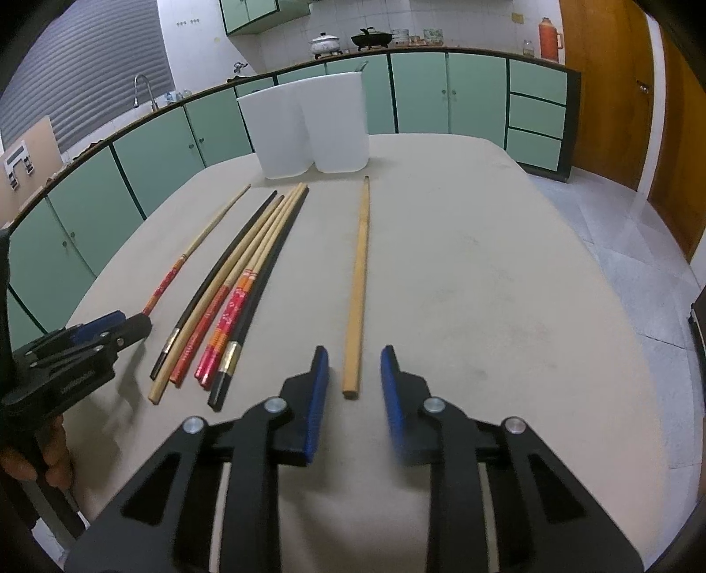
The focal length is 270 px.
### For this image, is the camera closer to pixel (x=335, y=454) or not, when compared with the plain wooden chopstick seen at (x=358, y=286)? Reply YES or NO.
YES

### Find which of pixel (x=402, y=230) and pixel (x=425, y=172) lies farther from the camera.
pixel (x=425, y=172)

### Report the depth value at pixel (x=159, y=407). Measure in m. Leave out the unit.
0.124

